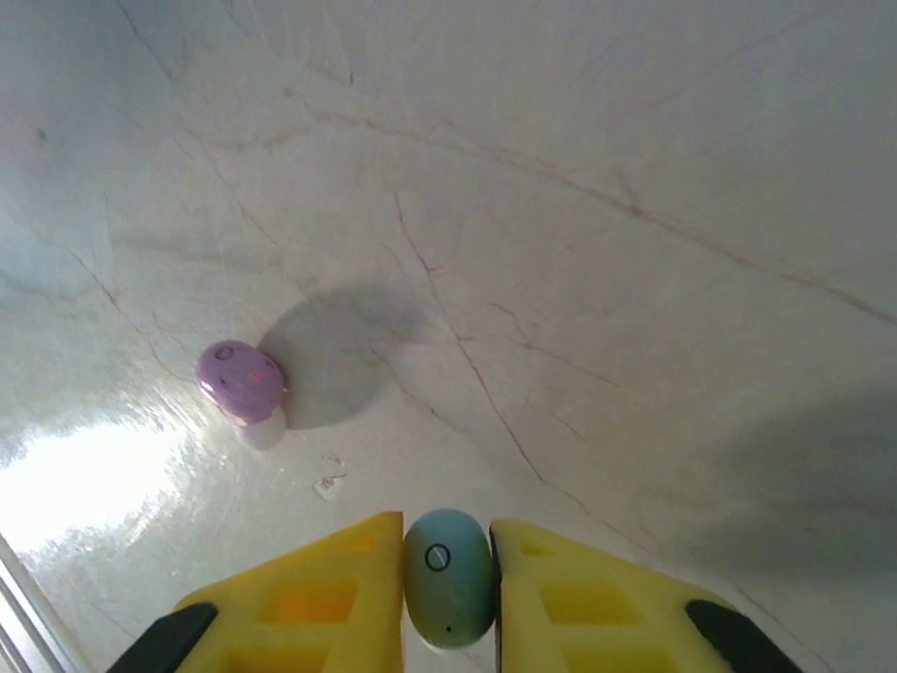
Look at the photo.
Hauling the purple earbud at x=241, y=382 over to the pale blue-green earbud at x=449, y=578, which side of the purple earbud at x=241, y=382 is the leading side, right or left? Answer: right
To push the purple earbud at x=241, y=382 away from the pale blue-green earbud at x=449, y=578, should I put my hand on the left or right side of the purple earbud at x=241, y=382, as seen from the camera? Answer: right
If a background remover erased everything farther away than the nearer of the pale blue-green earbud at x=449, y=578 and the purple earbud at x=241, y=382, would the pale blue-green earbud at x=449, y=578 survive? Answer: yes
